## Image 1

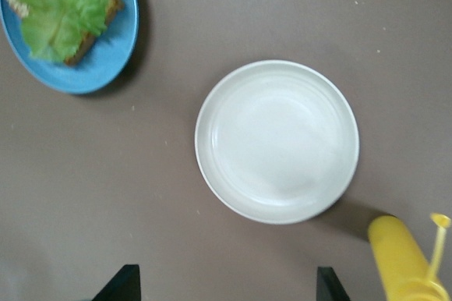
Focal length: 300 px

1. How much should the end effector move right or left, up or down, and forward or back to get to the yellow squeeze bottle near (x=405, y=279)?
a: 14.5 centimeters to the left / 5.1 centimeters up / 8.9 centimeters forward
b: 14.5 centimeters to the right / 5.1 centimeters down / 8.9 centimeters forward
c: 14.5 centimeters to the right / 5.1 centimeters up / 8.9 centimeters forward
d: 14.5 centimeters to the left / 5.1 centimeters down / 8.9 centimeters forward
b: 14.5 centimeters to the right / 5.1 centimeters down / 8.9 centimeters forward
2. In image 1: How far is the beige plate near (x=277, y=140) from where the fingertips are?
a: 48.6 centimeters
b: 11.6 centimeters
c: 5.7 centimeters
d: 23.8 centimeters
d: 23.8 centimeters
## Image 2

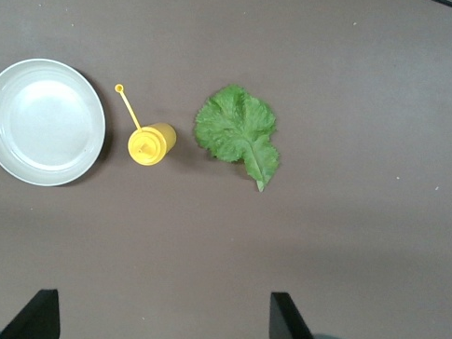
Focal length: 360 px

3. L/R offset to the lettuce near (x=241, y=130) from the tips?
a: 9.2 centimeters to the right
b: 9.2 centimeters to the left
a: 9.2 centimeters to the right
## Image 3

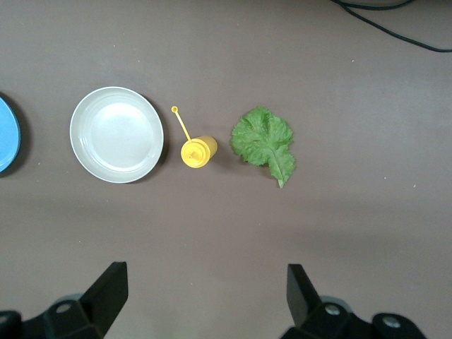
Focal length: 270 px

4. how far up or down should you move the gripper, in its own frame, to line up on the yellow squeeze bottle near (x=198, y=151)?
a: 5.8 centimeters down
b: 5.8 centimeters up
b: 5.8 centimeters up
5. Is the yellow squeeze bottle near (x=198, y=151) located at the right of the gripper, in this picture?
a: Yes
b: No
b: No
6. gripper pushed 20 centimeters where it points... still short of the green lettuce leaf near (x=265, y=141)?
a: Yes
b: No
a: Yes
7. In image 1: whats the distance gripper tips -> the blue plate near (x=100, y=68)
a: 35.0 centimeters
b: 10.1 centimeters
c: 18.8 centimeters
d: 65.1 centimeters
a: 35.0 centimeters
